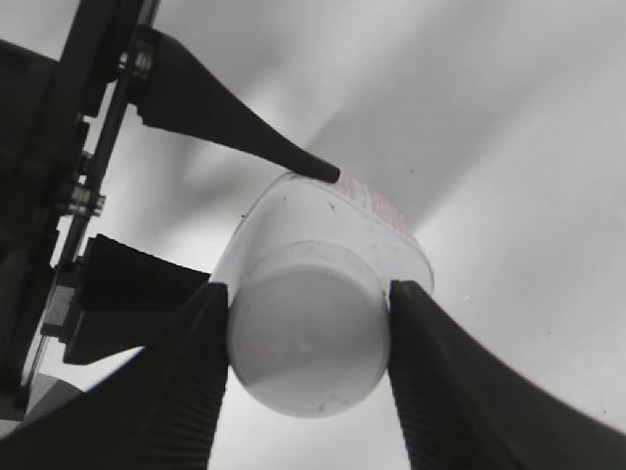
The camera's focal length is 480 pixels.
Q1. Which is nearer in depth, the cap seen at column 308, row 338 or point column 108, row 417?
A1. point column 108, row 417

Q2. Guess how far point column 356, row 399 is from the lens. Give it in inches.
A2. 4.4 in

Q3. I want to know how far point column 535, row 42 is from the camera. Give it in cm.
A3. 21.0 cm

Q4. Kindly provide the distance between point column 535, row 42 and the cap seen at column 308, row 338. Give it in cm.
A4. 17.4 cm

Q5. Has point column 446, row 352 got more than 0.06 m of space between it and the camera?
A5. yep

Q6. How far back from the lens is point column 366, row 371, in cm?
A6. 11.0 cm

